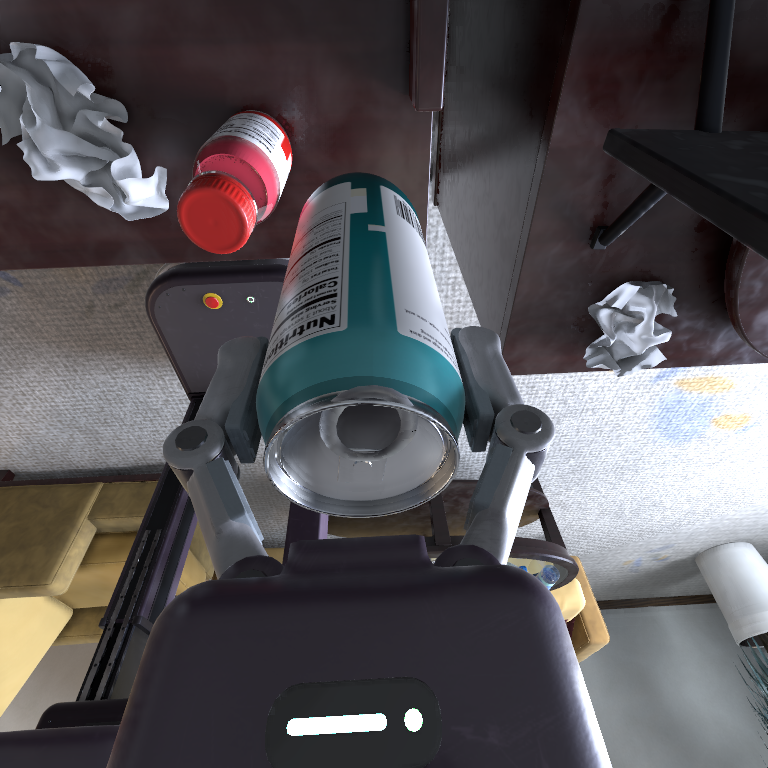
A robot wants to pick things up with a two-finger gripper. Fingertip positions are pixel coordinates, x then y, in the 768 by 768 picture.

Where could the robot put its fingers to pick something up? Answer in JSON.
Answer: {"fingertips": [[604, 276], [607, 312]]}

